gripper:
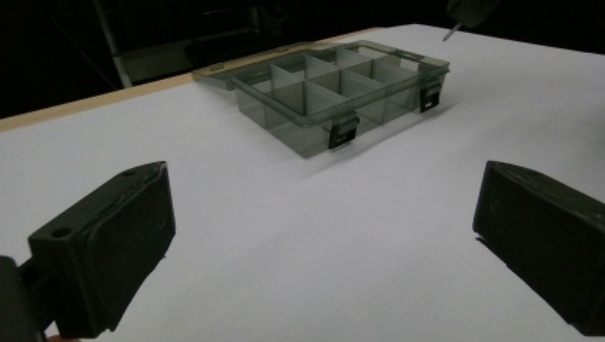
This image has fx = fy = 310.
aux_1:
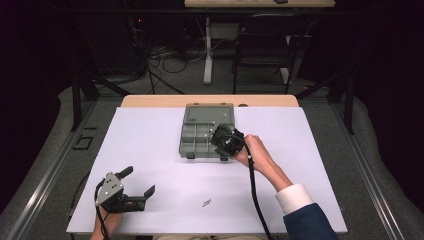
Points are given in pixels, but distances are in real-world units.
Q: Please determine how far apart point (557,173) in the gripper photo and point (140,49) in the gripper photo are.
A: 1638 mm
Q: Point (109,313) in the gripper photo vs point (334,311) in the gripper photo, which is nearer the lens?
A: point (109,313) in the gripper photo
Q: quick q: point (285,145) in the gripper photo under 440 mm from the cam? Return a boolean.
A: true
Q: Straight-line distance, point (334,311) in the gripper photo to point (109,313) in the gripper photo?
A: 115 mm
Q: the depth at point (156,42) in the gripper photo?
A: 1473 mm
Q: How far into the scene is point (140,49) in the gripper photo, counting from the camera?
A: 1441 mm
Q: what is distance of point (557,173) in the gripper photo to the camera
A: 240 mm
